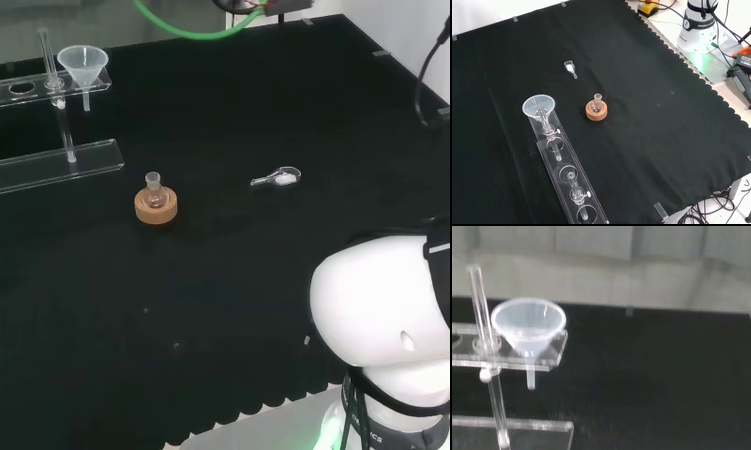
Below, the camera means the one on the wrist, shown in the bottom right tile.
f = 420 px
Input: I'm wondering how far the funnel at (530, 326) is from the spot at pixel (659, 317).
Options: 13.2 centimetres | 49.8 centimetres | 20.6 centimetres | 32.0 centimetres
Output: 49.8 centimetres
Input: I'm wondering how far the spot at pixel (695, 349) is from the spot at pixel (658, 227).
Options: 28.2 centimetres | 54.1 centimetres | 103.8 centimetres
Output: 54.1 centimetres
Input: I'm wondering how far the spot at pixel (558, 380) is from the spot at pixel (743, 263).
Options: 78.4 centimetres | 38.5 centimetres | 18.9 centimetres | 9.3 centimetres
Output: 78.4 centimetres
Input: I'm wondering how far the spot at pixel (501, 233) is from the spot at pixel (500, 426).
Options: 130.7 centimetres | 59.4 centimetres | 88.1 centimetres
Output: 88.1 centimetres
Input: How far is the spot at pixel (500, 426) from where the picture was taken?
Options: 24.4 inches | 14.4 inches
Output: 24.4 inches
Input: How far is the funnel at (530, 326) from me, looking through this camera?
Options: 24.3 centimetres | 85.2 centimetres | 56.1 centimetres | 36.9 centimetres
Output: 56.1 centimetres
